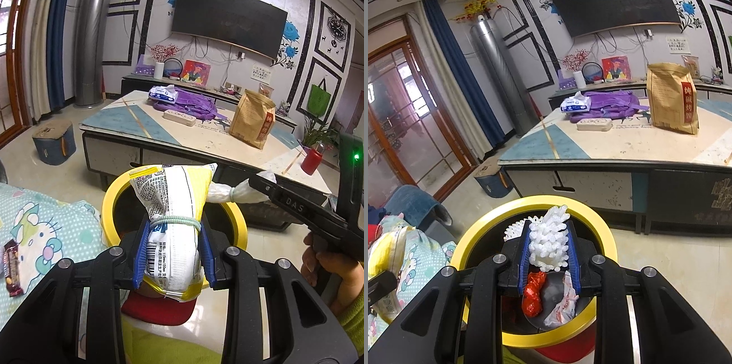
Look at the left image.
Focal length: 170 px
Measure how far the banded yellow-white snack bag @ (172, 226) and the point at (113, 126) are from each other. [inches] Reply in plain English.

I get 27 inches.

Which one is more in the foreground, the banded yellow-white snack bag @ (172, 226) or the point at (61, 88)? Reply in plain English.

It looks like the banded yellow-white snack bag @ (172, 226) is nearer.

Is the distance from the camera to the point at (195, 177) greater than the distance to the point at (146, 51)? (yes/no)

No

camera to the point at (283, 104) distance pls
[inches] Reply in plain English.

Looks like 67 inches.

Who's farther from the camera here, the point at (79, 136) or the point at (123, 146)? Reply in plain English.

The point at (79, 136) is further.

What's the 3D distance the point at (146, 51) to the point at (195, 177)? [inches] Reply in plain English.

Roughly 88 inches.

Please report the distance between the lens and the point at (113, 126). [inches] Reply in plain English.

About 26 inches.

